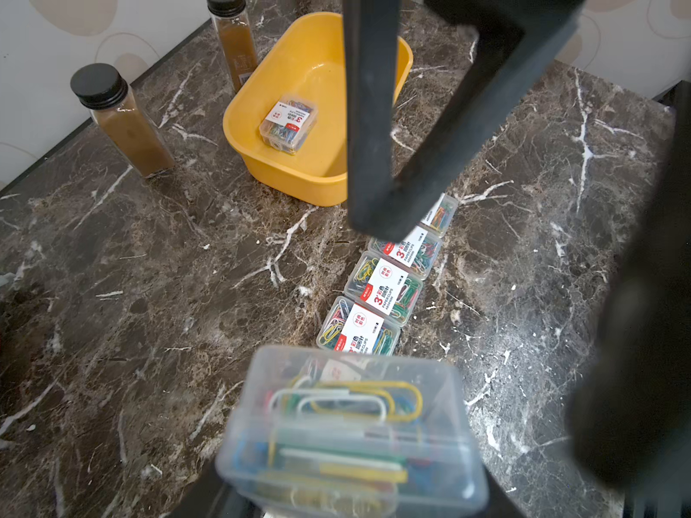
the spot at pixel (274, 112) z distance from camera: 367 mm
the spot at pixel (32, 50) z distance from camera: 339 mm
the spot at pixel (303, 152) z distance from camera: 376 mm
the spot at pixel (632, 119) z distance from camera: 436 mm
